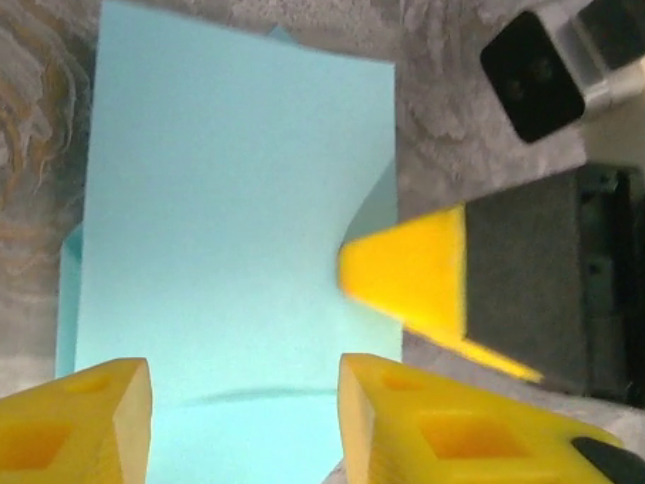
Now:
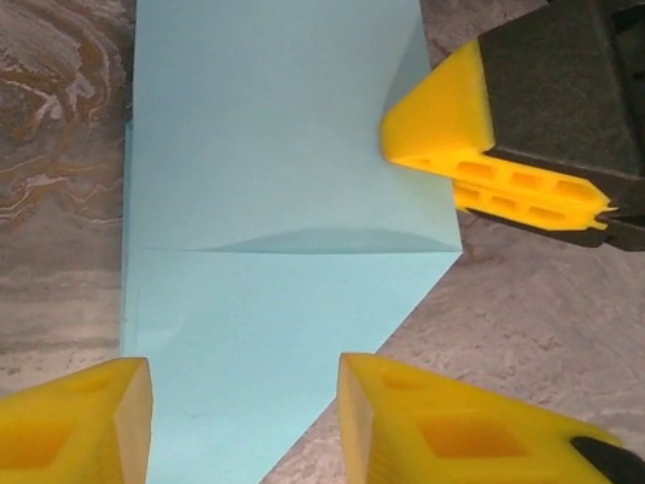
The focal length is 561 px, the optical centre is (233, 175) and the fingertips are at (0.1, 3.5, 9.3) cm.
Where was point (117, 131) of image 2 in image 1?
[72, 189]
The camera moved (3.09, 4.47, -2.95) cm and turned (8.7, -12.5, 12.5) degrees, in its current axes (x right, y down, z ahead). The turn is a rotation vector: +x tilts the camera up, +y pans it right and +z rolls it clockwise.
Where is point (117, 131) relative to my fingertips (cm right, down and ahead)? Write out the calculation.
In image 1: (72, 189)
Lens distortion: small
Corrected for the turn = (72, 189) rotated by (-8.7, 12.5, -12.5) degrees = (212, 294)
Parallax in y = 294 - 131 = 163 px
Pixels from centre = 294 - 175 = 119 px
Depth = (focal length * move down - pixels from centre * move ahead) / parallax = (561 * 4.47 - 119 * (-2.95)) / 163 = (2507.67 - (-351.05)) / 163 = 2858.72 / 163 = 17.5 cm
Right of the camera = (x - centre x) * depth / focal length = (117 - 233) * 17.5 / 561 = -3.6 cm
Down from the camera = (y - centre y) * depth / focal length = (131 - 175) * 17.5 / 561 = -1.4 cm
Offset = (right, down, depth) - fingertips = (-3.6, -1.4, 17.5) - (0.1, 3.5, 9.3) = (-3.7, -4.9, 8.2) cm
Would the fingertips close on that exact spot? no
